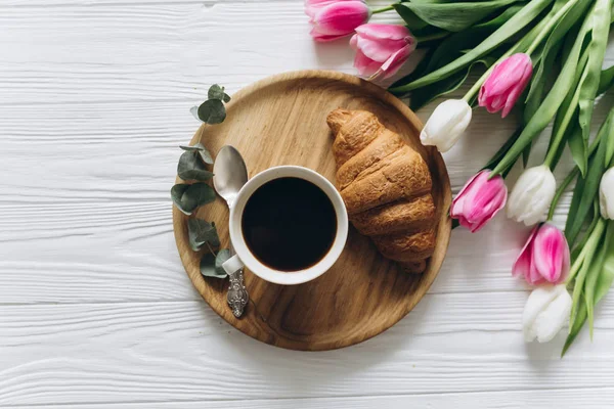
Before I go further, how long is the golden croissant at 384,187? I need it in m.
about 0.143 m

Could you tell me the width of the round wooden tray at 359,267? I need it in m.
about 0.234 m

What would the silver spoon at 229,190 measure tip to tip? I need it in m.
about 0.142 m

the green tulip leaf at 456,46 how wide
I need it in m.
about 0.035 m

Can I get the width of the white ceramic cup at 248,255? I need it in m.
about 0.092 m

I'm about to grab the golden croissant at 384,187. How wide is it? I need it in m.
about 0.071 m

